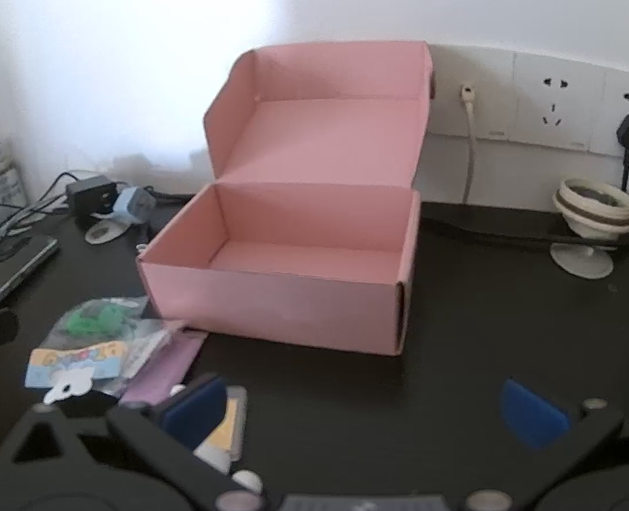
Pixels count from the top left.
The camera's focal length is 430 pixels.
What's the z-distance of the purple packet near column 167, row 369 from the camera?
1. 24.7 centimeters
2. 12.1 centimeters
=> 1.
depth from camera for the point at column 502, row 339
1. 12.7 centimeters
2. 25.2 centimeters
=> 2.
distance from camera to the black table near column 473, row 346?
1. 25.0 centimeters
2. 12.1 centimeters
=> 1.
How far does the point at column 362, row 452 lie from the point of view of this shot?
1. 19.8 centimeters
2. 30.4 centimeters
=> 1.
